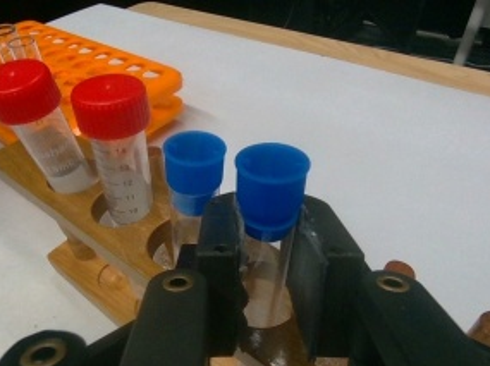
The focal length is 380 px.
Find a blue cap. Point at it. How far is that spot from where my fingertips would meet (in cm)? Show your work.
Where the fingertips would meet: pixel (255, 227), depth ≈ 11.2 cm
Blue cap: pixel (274, 165), depth ≈ 7.0 cm
Forward = object depth - fingertip depth = 7.0 - 11.2 = -4.2 cm
Right of the fingertips ≈ 0.0 cm
Down from the fingertips ≈ -1.4 cm
Total distance = √(forward² + right² + down²) = √((-4.2)² + 0.0² + (-1.4)²) = 4.4 cm
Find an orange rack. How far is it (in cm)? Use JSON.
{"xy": [78, 59], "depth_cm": 32.7}
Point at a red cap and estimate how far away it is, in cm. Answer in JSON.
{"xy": [18, 86], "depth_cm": 10.5}
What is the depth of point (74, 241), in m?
0.197
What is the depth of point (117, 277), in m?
0.199
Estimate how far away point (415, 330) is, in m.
0.056
